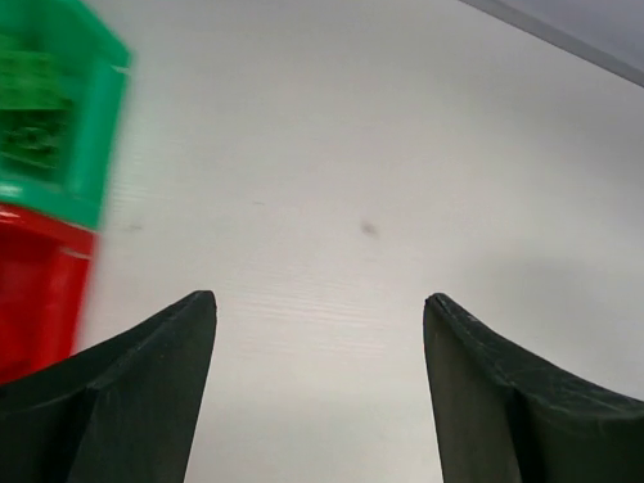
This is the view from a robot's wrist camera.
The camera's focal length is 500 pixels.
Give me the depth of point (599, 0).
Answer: Point (599, 0) sits about 0.546 metres away.
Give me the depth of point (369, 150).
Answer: Point (369, 150) sits about 0.445 metres away.
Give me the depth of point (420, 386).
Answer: Point (420, 386) sits about 0.448 metres away.
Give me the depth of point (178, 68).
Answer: Point (178, 68) sits about 0.374 metres away.
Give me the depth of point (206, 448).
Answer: Point (206, 448) sits about 0.359 metres away.
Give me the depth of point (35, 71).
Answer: Point (35, 71) sits about 0.298 metres away.
